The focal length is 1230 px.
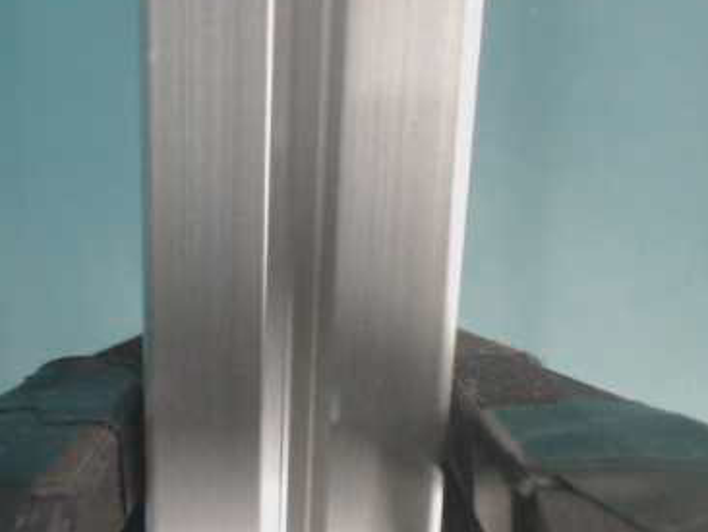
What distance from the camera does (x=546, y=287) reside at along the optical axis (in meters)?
0.458

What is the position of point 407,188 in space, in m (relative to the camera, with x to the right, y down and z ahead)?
(0.005, -0.007, 0.116)

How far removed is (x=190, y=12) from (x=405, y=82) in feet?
0.068

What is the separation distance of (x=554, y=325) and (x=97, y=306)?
0.555 ft

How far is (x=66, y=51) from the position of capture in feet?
1.429

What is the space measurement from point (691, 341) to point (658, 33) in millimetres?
113

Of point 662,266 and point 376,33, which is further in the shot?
point 662,266

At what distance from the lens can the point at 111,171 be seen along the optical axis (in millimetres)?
443

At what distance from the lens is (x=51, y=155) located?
442mm

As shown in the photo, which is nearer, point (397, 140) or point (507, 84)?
point (397, 140)

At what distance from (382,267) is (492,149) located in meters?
0.337

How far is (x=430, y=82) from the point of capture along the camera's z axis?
0.374 ft

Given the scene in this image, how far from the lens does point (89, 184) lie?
0.444m

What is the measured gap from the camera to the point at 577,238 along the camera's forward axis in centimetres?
45.5

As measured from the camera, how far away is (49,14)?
432mm

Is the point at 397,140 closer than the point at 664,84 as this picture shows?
Yes

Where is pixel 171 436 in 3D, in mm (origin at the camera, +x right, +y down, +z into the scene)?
(-18, 17, 120)

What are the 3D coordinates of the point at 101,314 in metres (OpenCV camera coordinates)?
(-0.093, 0.018, 0.451)

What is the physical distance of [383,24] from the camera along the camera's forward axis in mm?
113
